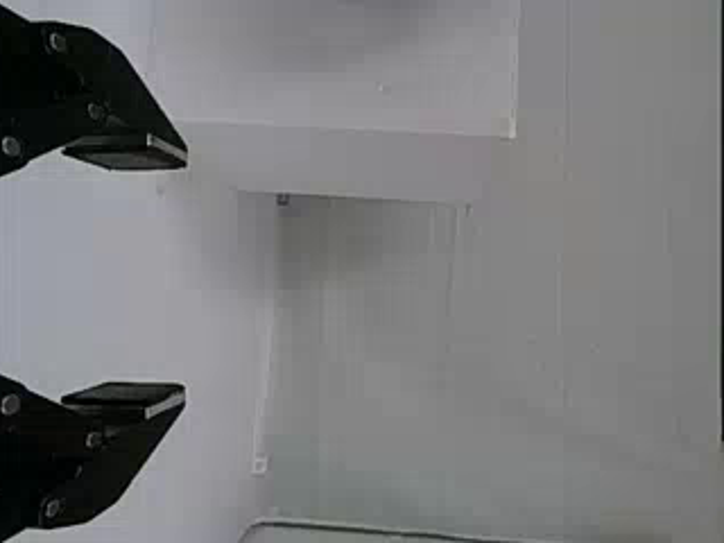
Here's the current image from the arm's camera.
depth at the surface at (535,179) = 42 in
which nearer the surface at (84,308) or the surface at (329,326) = the surface at (84,308)
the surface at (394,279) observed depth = 42 in
